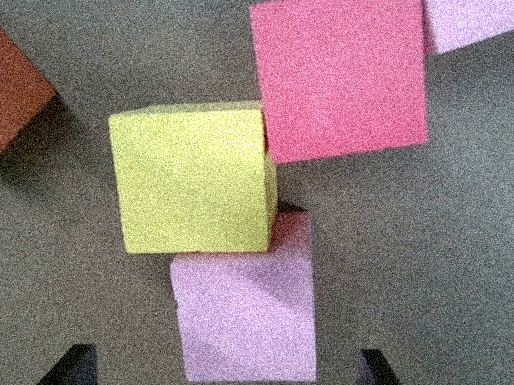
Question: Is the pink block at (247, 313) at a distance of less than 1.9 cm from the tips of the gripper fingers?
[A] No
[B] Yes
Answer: [A]

